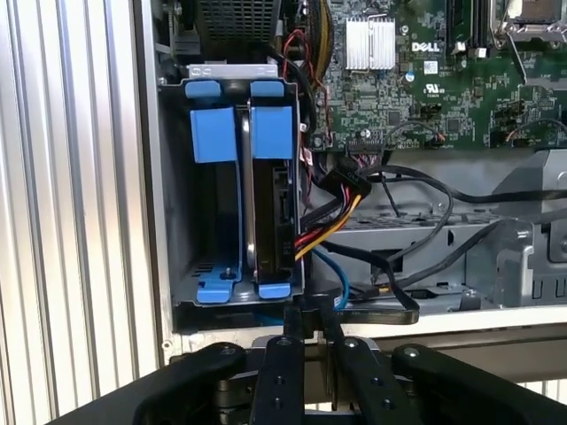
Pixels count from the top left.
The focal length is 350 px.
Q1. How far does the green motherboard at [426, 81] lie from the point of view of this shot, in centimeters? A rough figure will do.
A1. Estimated at 32 cm.

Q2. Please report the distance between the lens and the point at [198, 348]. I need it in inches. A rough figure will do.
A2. Depth: 7 in.

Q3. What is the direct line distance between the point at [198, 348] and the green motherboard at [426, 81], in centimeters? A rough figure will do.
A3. It comes to 30 cm.

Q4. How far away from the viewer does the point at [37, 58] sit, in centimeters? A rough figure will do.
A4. Around 31 cm.

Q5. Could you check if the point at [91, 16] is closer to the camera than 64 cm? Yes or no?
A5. yes

